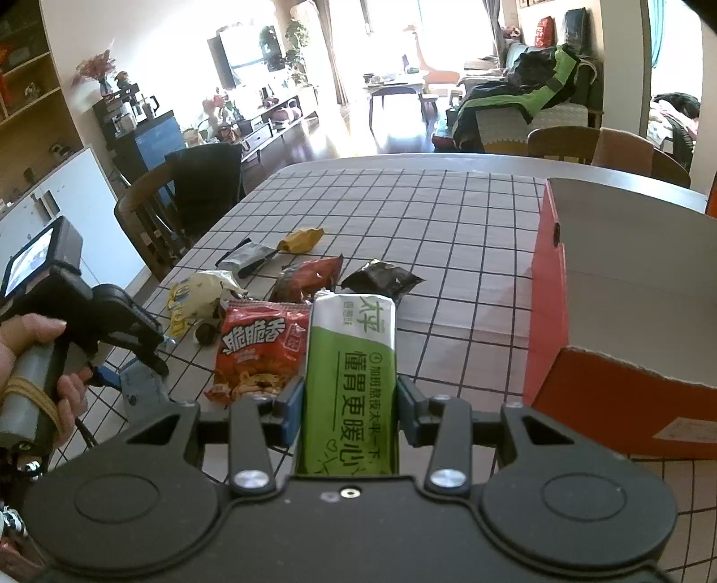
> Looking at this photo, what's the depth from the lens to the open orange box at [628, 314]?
0.25 m
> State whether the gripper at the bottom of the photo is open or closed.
The gripper is partly open, with its jaws on either side of a package.
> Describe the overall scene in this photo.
A table with a white and dark grid-patterned cloth holds several packaged snacks and a large open box, with a gripper in the foreground and a hand holding another device at the left. Behind the table is a bright living room with chairs, a sofa, a low cabinet and large windows.
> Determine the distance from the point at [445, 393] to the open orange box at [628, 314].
0.22 m
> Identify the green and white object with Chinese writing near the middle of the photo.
It is a packaged product with a green and white wrapper, likely a snack.
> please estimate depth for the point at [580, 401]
0.15 m
